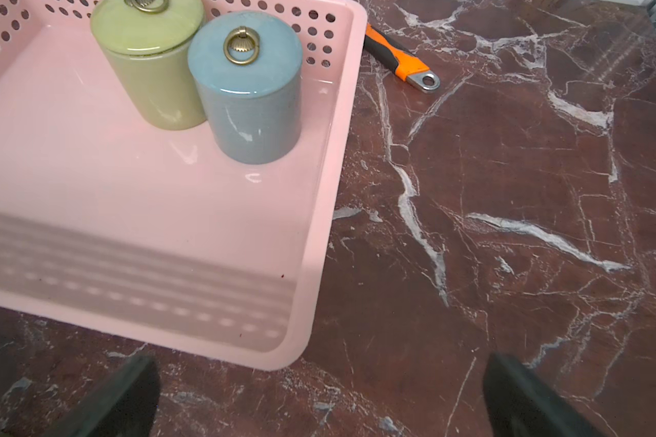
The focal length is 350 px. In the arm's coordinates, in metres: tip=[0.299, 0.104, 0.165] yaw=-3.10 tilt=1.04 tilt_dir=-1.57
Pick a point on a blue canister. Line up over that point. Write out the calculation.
Blue canister: at (244, 52)
Going straight down, the gripper lands at: (304, 396)
Gap right in the image ~ -0.049 m
Gap up in the image ~ 0.179 m
Image right, in the arm's axes = (cos(yaw), sin(yaw)) = (cos(-3.10), sin(-3.10)) = (-0.999, -0.042)
Image up, in the arm's axes = (-sin(yaw), cos(yaw)) = (0.042, -0.999)
Move = gap right * image right + gap up * image up = -0.049 * (-0.999, -0.042) + 0.179 * (0.042, -0.999) = (0.056, -0.177) m
New position = tip + move = (0.299, 0.104) + (0.056, -0.177) = (0.355, -0.073) m
Length of the move = sqrt(0.056**2 + (-0.177)**2) = 0.186 m
Already lined up (within 0.02 m)? 0.186 >= 0.02, so no
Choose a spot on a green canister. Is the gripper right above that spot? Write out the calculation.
Green canister: at (148, 17)
Going straight down, the gripper lands at: (304, 396)
Gap right in the image ~ -0.118 m
Gap up in the image ~ 0.206 m
Image right, in the arm's axes = (cos(yaw), sin(yaw)) = (cos(-3.10), sin(-3.10)) = (-0.999, -0.042)
Image up, in the arm's axes = (-sin(yaw), cos(yaw)) = (0.042, -0.999)
Move = gap right * image right + gap up * image up = -0.118 * (-0.999, -0.042) + 0.206 * (0.042, -0.999) = (0.127, -0.201) m
New position = tip + move = (0.299, 0.104) + (0.127, -0.201) = (0.426, -0.097) m
Length of the move = sqrt(0.127**2 + (-0.201)**2) = 0.238 m
Lined up (within 0.02 m)? 0.238 >= 0.02, so no
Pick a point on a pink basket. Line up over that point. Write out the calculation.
Pink basket: at (15, 197)
Going straight down, the gripper lands at: (304, 396)
Gap right in the image ~ -0.232 m
Gap up in the image ~ 0.124 m
Image right, in the arm's axes = (cos(yaw), sin(yaw)) = (cos(-3.10), sin(-3.10)) = (-0.999, -0.042)
Image up, in the arm's axes = (-sin(yaw), cos(yaw)) = (0.042, -0.999)
Move = gap right * image right + gap up * image up = -0.232 * (-0.999, -0.042) + 0.124 * (0.042, -0.999) = (0.237, -0.114) m
New position = tip + move = (0.299, 0.104) + (0.237, -0.114) = (0.536, -0.010) m
Length of the move = sqrt(0.237**2 + (-0.114)**2) = 0.263 m
Already lined up (within 0.02 m)? 0.263 >= 0.02, so no
